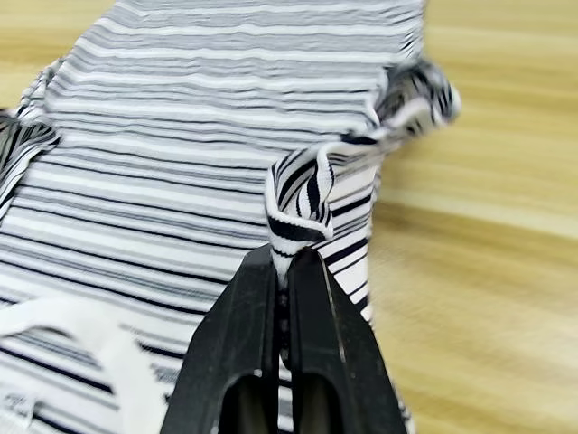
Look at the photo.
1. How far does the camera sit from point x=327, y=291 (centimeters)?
approximately 6.7 centimeters
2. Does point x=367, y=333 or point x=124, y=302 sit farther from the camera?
point x=124, y=302
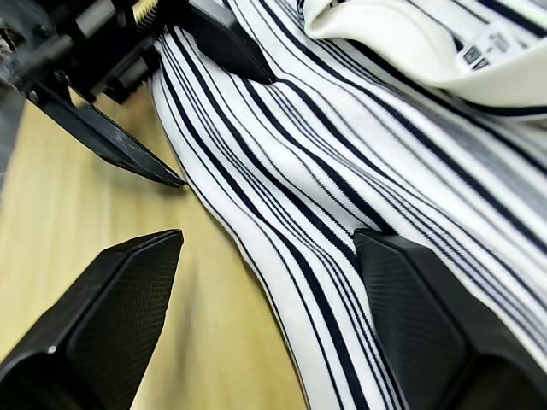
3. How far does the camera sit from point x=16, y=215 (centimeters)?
approximately 17.7 centimeters
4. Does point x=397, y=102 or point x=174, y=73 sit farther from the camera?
point x=174, y=73
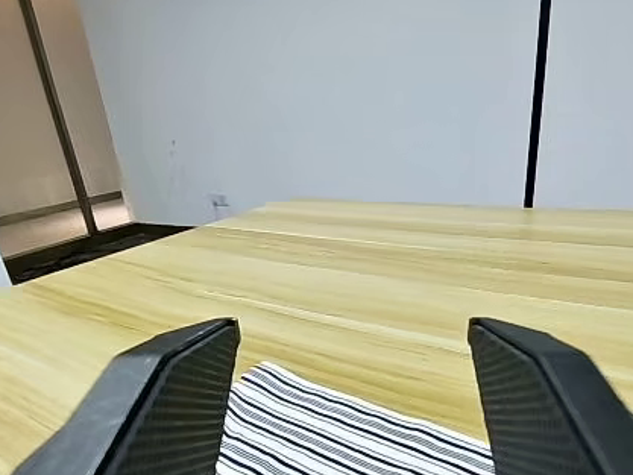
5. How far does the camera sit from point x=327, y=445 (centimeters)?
approximately 28.8 centimeters
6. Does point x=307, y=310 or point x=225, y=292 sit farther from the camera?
point x=225, y=292
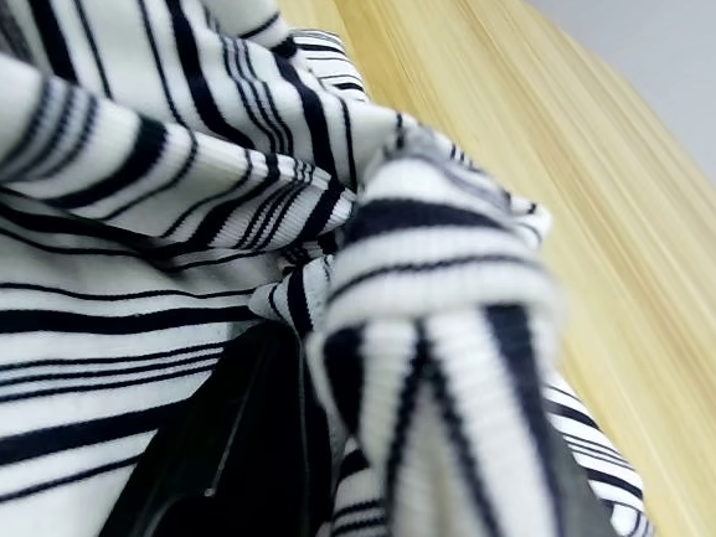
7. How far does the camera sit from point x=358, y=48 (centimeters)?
approximately 22.7 centimeters
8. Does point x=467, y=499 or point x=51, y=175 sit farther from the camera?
point x=51, y=175
